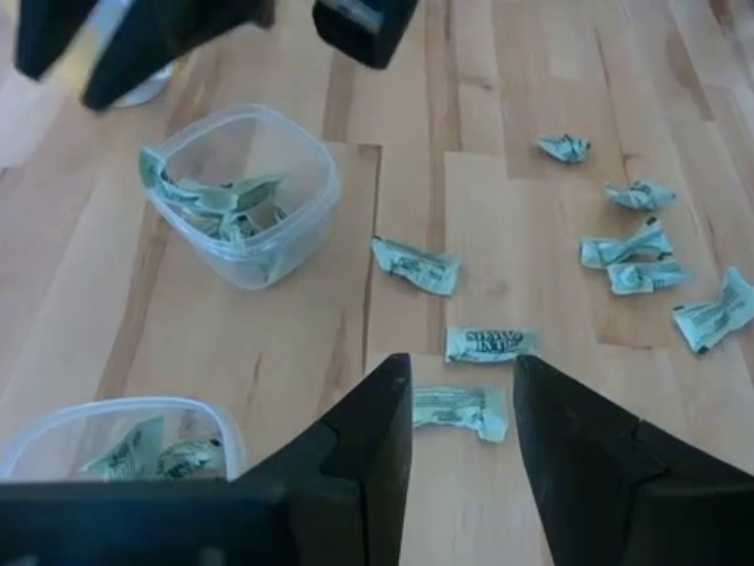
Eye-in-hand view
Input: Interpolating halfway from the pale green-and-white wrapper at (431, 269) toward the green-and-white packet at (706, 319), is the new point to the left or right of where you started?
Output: Right.
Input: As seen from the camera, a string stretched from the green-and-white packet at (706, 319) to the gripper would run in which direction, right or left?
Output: Left.
